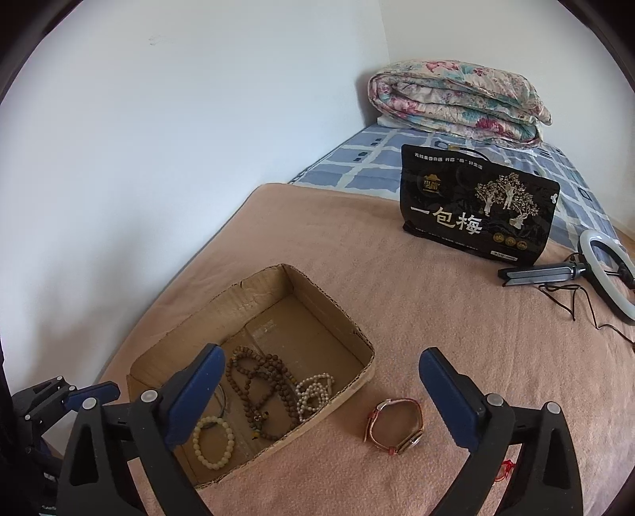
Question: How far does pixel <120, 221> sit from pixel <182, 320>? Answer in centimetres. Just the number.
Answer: 20.1

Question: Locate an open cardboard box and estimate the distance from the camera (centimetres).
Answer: <328, 317>, 26.8 cm

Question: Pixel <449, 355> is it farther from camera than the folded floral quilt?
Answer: Nope.

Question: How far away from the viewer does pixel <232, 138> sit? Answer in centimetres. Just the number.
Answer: 43.8

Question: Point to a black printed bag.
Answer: <477, 205>

